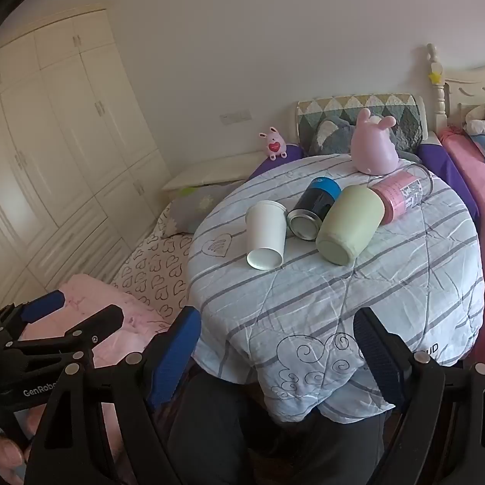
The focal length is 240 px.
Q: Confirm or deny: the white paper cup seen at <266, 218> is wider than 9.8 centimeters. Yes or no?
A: No.
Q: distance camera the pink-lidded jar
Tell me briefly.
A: The pink-lidded jar sits 33.1 centimeters from the camera.
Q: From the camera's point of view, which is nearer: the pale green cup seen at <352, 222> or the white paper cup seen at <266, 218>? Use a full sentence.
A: Out of the pale green cup seen at <352, 222> and the white paper cup seen at <266, 218>, closest to the camera is the pale green cup.
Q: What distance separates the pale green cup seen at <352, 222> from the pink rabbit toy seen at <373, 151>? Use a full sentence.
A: The pale green cup seen at <352, 222> and the pink rabbit toy seen at <373, 151> are 25.8 centimeters apart.
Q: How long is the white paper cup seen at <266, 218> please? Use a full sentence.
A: Along its longest axis, the white paper cup seen at <266, 218> measures 11.0 centimeters.
